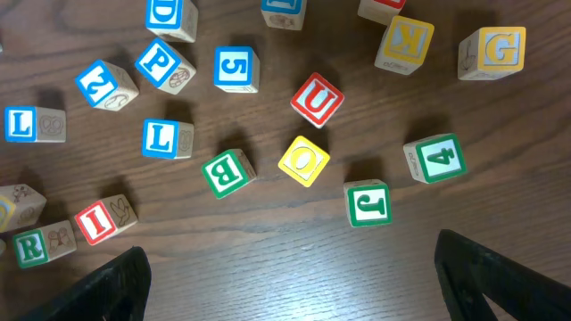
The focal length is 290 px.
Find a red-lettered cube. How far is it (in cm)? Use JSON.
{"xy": [318, 99], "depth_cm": 21.8}
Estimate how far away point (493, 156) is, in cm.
23.4
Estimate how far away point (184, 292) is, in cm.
26.7
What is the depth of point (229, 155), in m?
0.226
